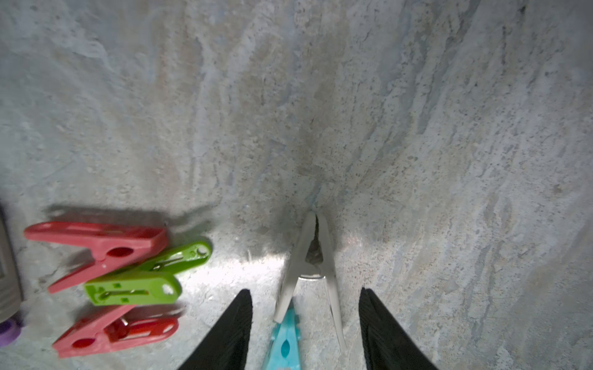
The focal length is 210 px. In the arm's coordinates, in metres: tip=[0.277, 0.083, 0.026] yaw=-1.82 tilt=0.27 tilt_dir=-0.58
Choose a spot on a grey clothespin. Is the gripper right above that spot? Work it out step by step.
Grey clothespin: pixel (301, 257)
Spot straight below the gripper: (297, 272)
Gap right in the image ≈ 0.003 m
Gap up in the image ≈ 0.009 m
Image right, in the arm's axes = (cos(yaw), sin(yaw)) = (cos(-1.82), sin(-1.82)) = (-0.247, -0.969)
Image up, in the arm's axes = (-sin(yaw), cos(yaw)) = (0.969, -0.247)
Move = gap right · image right + gap up · image up = 0.003 · (-0.247, -0.969) + 0.009 · (0.969, -0.247) = (0.008, -0.005) m
New position = tip + move = (0.277, 0.083) + (0.008, -0.005) = (0.285, 0.078) m
Length of the move = √(0.008² + (-0.005)²) = 0.009 m
Lined up (within 0.02 m)? 0.009 < 0.02, so yes
